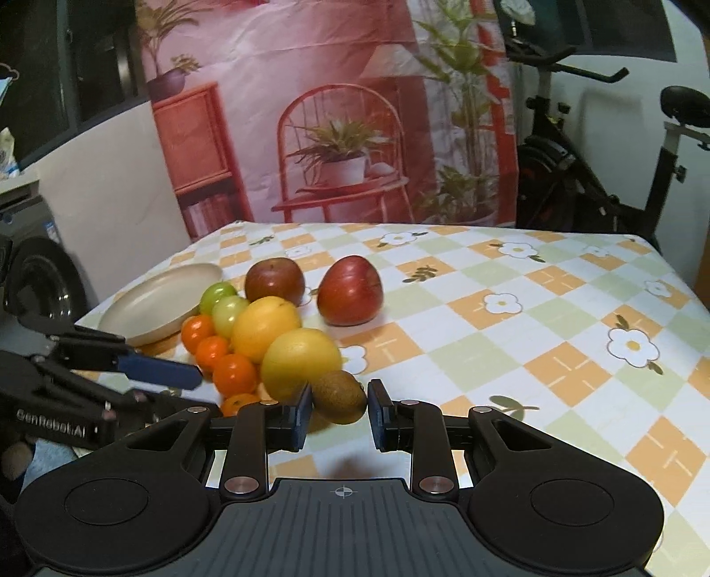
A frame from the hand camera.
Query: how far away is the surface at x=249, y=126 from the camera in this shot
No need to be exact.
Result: 33 in
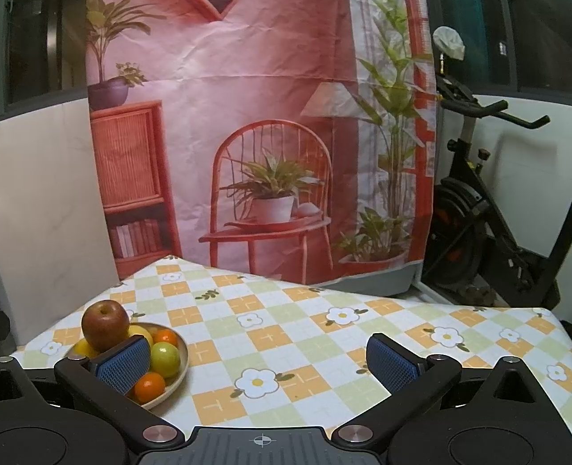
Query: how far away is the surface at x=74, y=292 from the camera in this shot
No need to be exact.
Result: 46 in
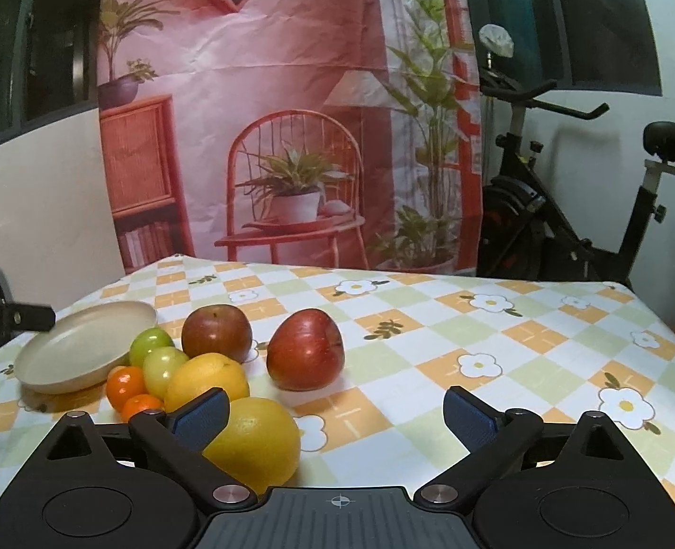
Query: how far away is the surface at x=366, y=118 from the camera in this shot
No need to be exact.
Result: 40 in
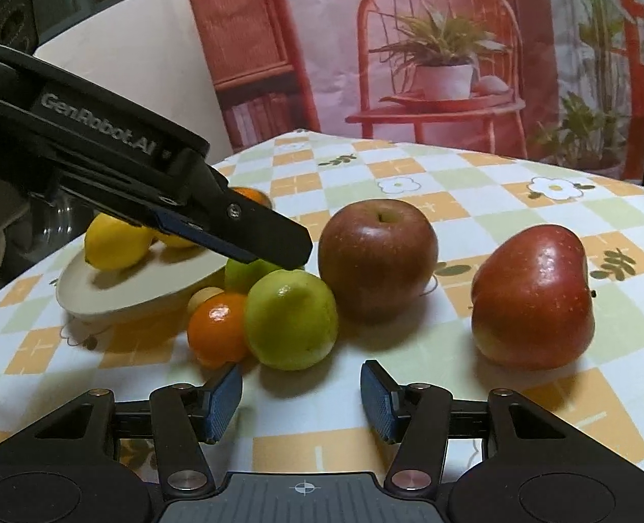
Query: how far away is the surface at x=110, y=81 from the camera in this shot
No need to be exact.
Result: 40 in
